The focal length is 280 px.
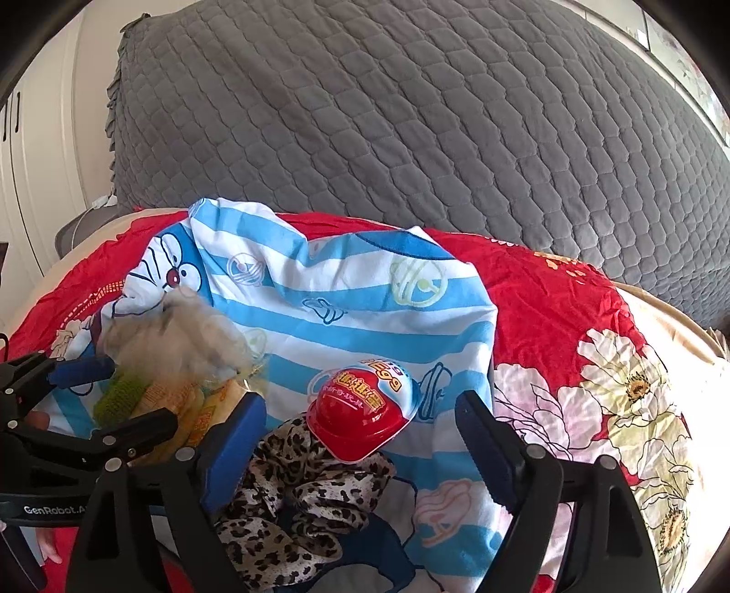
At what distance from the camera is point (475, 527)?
0.07 meters

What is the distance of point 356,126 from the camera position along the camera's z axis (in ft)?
1.17

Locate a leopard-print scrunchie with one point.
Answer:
(292, 497)

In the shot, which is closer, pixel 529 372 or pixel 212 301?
pixel 529 372

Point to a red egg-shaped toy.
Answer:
(365, 415)

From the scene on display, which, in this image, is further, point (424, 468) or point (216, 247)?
point (216, 247)

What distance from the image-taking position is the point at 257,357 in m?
0.20

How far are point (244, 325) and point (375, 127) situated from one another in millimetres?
346

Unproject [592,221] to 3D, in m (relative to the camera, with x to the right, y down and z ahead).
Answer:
(0.409, -0.174, 0.350)

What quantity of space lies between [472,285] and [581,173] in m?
0.40

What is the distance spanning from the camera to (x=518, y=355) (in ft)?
0.66

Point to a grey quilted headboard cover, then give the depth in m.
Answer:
(411, 114), 0.335 m

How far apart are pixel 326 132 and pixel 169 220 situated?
0.29 meters

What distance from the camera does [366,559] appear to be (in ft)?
0.33

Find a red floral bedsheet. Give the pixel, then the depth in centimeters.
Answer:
(570, 310), 23.1 centimeters

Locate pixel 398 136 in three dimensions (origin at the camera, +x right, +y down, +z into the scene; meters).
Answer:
(0.054, -0.279, 0.360)

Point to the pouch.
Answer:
(183, 338)

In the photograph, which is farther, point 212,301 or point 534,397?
point 212,301

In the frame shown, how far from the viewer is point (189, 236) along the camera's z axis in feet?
0.71

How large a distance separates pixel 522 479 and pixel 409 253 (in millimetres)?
144

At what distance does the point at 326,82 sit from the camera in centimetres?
32.0

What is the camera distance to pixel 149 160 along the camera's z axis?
0.41m
